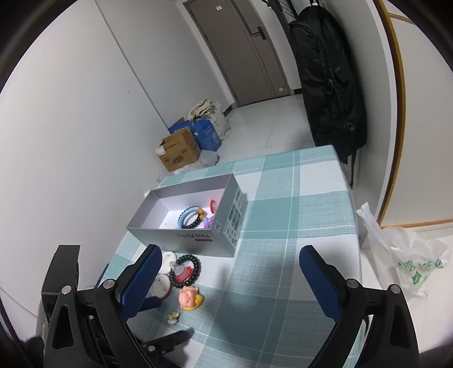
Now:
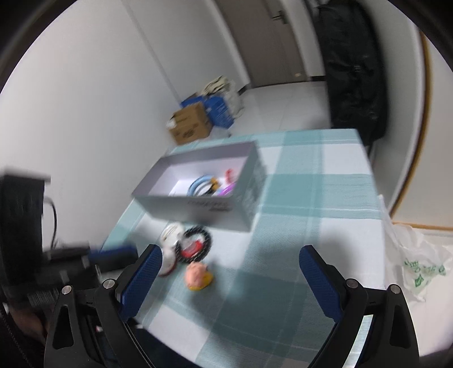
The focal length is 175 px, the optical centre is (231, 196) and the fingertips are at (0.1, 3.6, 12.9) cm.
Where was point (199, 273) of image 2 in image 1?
[191, 295]
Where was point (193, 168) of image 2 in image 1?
[181, 200]
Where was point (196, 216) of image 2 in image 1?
[185, 245]
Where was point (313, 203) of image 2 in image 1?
[291, 225]
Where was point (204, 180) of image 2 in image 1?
[191, 211]
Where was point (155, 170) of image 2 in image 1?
[146, 203]
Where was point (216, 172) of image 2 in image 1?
[201, 203]
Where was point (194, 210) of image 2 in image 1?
[183, 240]
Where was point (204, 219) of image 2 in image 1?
[193, 248]
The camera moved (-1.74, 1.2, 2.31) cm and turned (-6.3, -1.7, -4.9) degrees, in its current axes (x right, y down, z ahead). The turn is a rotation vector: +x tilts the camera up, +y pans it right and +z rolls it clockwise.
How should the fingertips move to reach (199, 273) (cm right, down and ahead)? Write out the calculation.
In image 1: (191, 295)
Lens distortion: too large to triangulate
Estimated depth ~ 16.2 cm
Right of the camera ~ -3.2 cm
Down from the camera ~ 7.8 cm
From the fingertips = (right, down, depth) - fingertips = (-3.2, 7.8, 16.2) - (0.1, 3.6, 12.9) = (-3.3, 4.2, 3.3) cm
If I closed now, would that point be between the fingertips? no
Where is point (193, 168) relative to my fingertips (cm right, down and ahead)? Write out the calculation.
In image 1: (181, 200)
Lens distortion: small
With the camera's turn undone = (181, 200) rotated by (6.3, 1.7, 4.9) degrees = (187, 177)
Disparity in y = 177 - 168 = 9 px, too small to triangulate
Estimated depth ~ 29.1 cm
Right of the camera ~ -6.4 cm
Down from the camera ~ -4.8 cm
From the fingertips = (right, down, depth) - fingertips = (-6.4, -4.8, 29.1) - (0.1, 3.6, 12.9) = (-6.5, -8.4, 16.2) cm
If I closed now, would that point be between the fingertips? no
